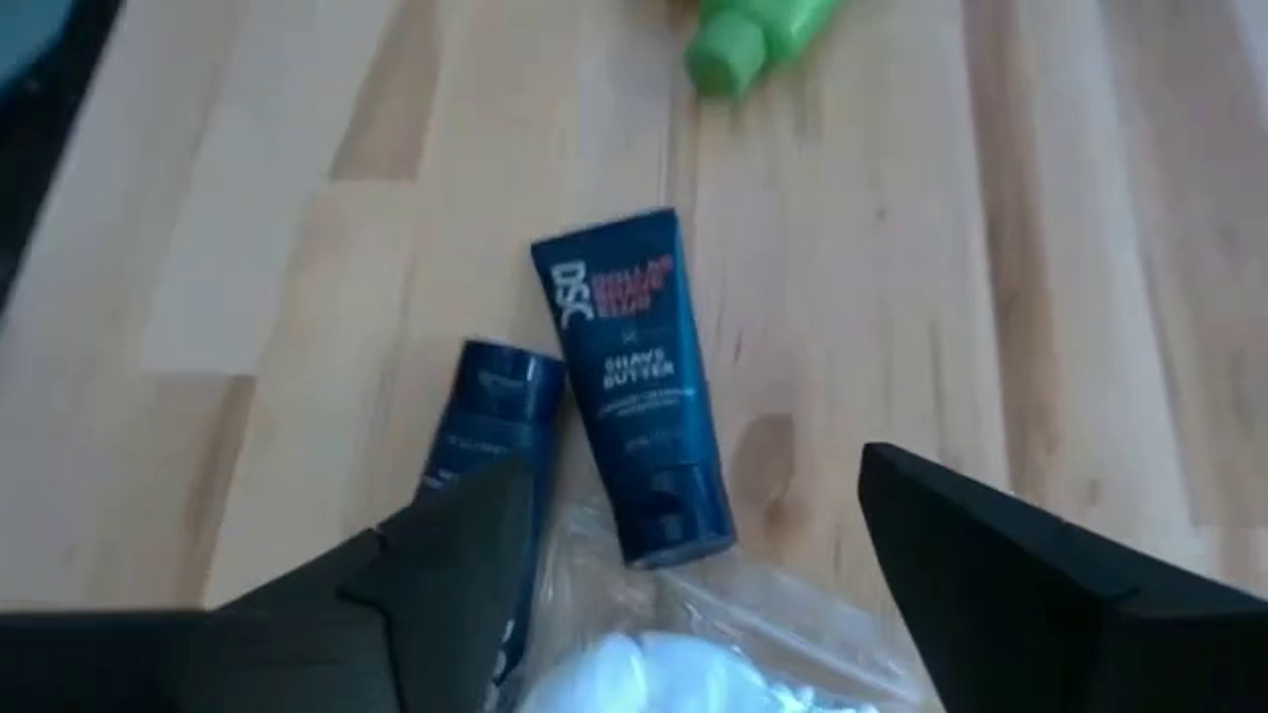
narrower than 8.2 cm, the dark blue tube located at (609, 266)? (Y/N) Y
how far is the small dark blue bottle located at (508, 379) from the dark blue tube located at (609, 266) in real life
Round it. 5 cm
Quick one: depth of the cap located at (728, 46)? Round it. 20 cm
